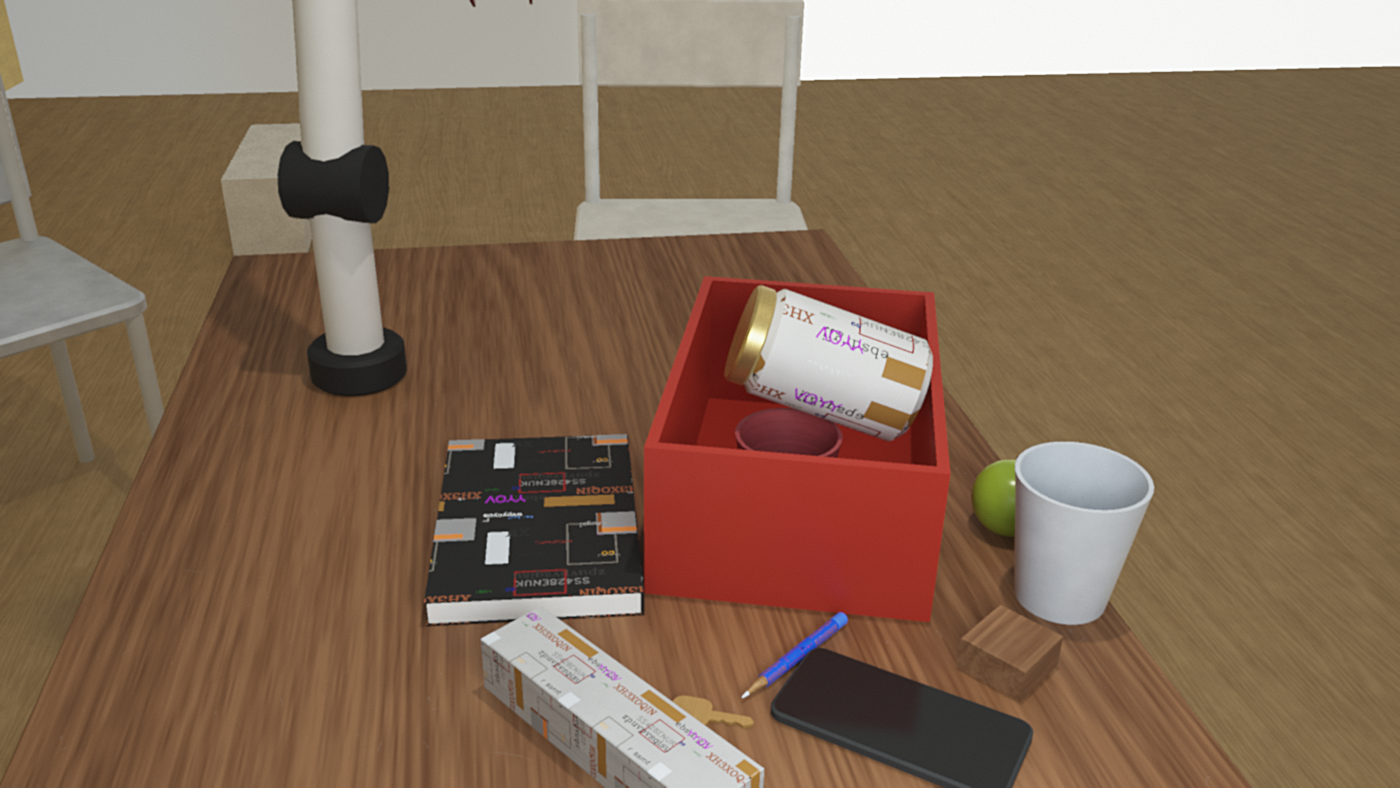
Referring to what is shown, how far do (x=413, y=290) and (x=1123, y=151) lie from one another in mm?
3650

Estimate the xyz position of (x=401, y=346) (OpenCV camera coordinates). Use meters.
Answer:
(-0.279, -0.044, 1.119)

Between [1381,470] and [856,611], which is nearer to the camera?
[856,611]

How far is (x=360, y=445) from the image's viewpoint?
1022mm

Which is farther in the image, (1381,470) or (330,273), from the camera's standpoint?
(1381,470)

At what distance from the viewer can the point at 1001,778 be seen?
691mm

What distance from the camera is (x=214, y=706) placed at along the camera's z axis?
74.2 centimetres

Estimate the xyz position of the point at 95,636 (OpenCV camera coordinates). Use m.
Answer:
(-0.402, 0.161, 0.798)

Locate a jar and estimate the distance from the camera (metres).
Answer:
[829, 363], 0.863 metres

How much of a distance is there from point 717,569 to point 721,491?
0.211 ft

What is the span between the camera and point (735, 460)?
0.788 meters

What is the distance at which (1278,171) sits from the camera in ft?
13.729

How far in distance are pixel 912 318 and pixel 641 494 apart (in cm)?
28.4

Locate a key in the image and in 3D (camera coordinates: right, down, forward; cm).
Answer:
[707, 713], at (0.5, 19.7, 74.0)

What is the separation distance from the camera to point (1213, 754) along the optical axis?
722 mm

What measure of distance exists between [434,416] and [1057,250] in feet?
9.014

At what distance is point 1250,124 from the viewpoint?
4.727m

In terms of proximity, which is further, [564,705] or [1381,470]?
[1381,470]

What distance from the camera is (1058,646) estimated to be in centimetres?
77.7
